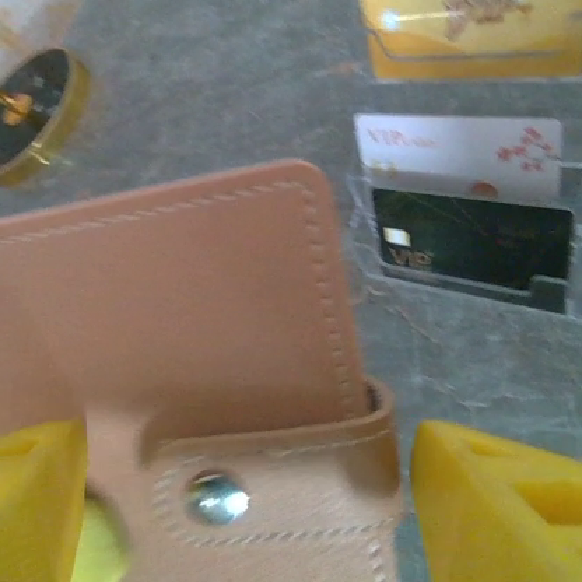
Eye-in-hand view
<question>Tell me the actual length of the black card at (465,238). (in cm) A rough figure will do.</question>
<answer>8 cm</answer>
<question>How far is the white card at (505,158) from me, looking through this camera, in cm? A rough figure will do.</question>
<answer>22 cm</answer>
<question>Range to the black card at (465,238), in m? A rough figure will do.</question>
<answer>0.24 m</answer>
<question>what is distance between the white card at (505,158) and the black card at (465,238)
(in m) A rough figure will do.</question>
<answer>0.04 m</answer>
